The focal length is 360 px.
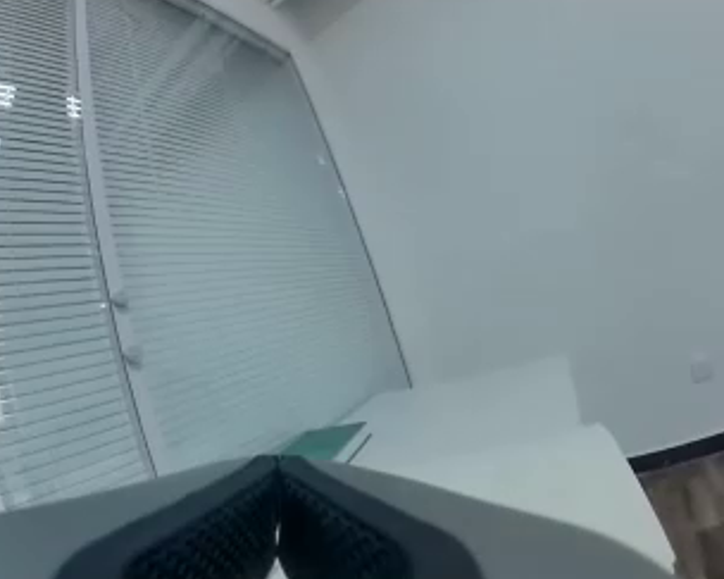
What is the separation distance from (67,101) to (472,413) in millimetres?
1122

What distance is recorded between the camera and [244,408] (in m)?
0.749

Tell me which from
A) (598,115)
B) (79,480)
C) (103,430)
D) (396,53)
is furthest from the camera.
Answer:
(396,53)

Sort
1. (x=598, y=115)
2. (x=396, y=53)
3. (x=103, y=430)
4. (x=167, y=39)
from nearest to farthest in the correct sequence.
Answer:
1. (x=103, y=430)
2. (x=167, y=39)
3. (x=598, y=115)
4. (x=396, y=53)

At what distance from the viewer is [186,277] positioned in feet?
2.392

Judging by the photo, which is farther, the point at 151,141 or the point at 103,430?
the point at 151,141

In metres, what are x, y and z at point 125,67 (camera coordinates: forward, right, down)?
(0.726, -0.608, -0.605)

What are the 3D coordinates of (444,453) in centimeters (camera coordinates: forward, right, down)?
(61.4, 15.0, 28.5)

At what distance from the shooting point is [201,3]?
1.091 meters

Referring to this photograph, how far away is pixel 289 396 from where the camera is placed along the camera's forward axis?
0.885 metres

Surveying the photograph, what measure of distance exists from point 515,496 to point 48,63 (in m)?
1.121

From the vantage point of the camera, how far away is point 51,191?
493 mm

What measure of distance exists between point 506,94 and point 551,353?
1053 millimetres

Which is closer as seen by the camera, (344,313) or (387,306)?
(344,313)

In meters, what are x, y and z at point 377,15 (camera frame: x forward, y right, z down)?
(1.608, 0.141, -1.404)

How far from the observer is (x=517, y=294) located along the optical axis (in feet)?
4.699

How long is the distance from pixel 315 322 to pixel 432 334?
2.199ft

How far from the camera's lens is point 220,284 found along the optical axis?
2.652 feet

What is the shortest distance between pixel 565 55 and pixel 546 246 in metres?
0.785

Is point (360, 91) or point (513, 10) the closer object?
point (513, 10)

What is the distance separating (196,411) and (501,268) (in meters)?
1.240

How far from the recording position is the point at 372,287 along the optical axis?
1.494 metres

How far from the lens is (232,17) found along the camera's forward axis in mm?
1225
